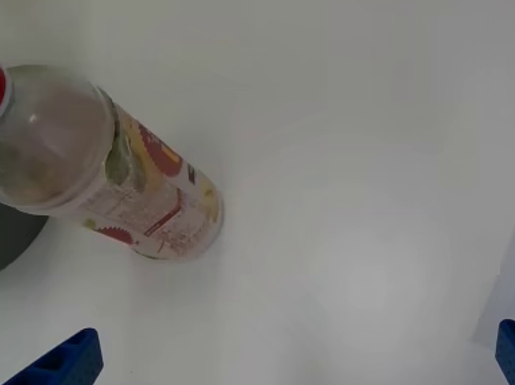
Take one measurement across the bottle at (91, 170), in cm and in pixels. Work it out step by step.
Physical size ≈ 5.9 cm
Opposite edges: (74, 221), (115, 104)
Size in pixels = √((115 - 74)² + (221 - 104)²) = 124 px
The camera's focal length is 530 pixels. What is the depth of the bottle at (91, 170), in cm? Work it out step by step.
Distance from the camera = focal length × physical size / size in pixels = 530 × 5.9 / 124 = 25.2 cm
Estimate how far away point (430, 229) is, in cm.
33.4
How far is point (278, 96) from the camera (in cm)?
38.5
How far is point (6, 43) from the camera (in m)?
0.461
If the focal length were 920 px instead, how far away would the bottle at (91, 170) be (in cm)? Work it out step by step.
Distance from the camera = focal length × physical size / size in pixels = 920 × 5.9 / 124 = 43.8 cm
